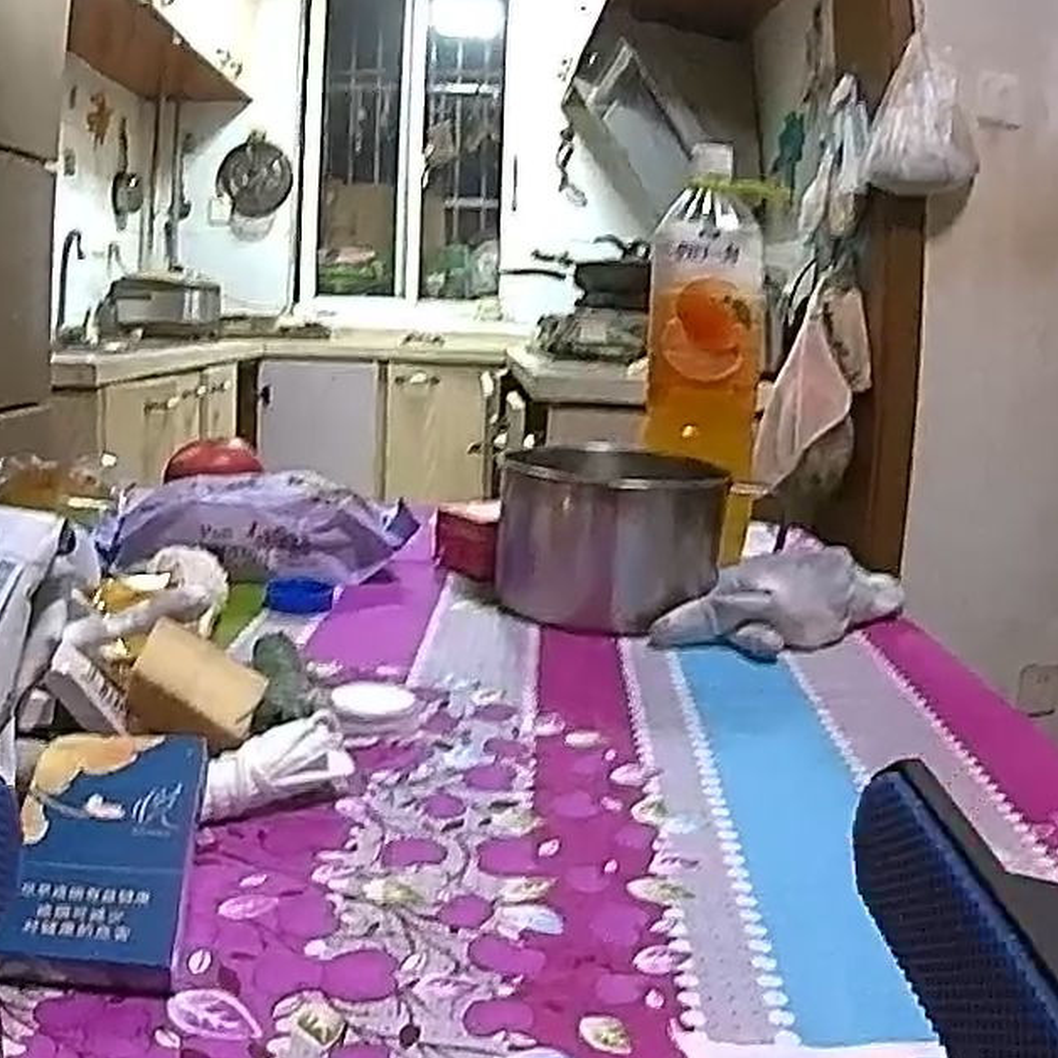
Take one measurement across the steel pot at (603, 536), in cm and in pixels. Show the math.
Actual size ~ 11.8 cm
Edges: (498, 528), (718, 551)
Size in the image = sqrt((718 - 498)**2 + (551 - 528)**2) = 221 px
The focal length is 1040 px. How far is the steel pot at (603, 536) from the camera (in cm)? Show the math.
Depth = focal length * actual size / size in the image = 1040 * 11.8 / 221 = 55.5 cm
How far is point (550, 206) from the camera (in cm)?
365.9
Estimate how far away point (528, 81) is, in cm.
363.1
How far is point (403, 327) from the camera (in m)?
3.655
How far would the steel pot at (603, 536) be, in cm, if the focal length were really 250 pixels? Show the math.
Depth = focal length * actual size / size in the image = 250 * 11.8 / 221 = 13.3 cm
